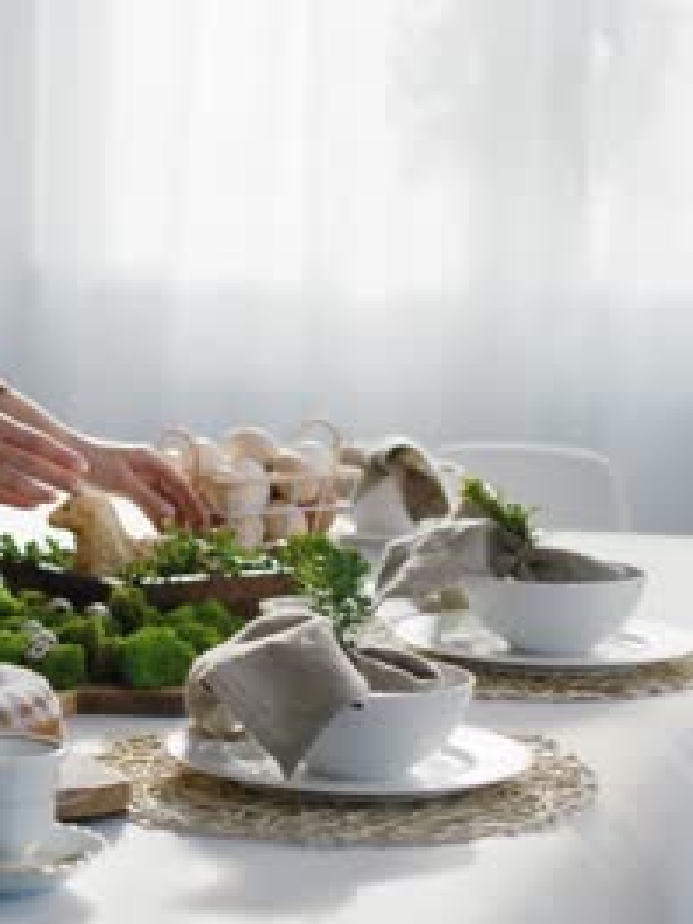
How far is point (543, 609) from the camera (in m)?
3.058
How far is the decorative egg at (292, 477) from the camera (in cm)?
361.2
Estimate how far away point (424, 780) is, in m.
2.616
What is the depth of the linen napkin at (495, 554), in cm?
305.6
